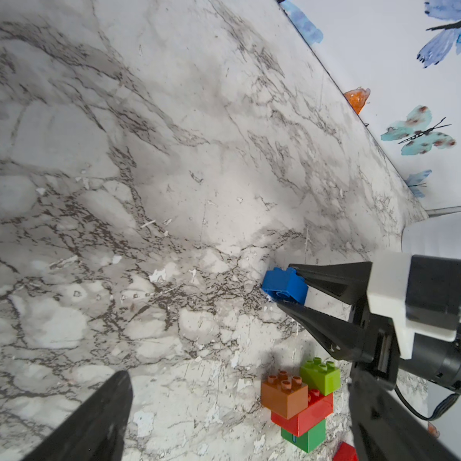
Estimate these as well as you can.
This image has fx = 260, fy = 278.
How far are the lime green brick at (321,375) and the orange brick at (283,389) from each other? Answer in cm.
About 5.7 centimetres.
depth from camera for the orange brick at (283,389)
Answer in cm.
Estimated at 23.4 centimetres.
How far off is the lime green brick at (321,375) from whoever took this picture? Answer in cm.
Its depth is about 26.7 centimetres.
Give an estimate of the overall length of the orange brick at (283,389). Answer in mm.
It comes to about 44 millimetres.
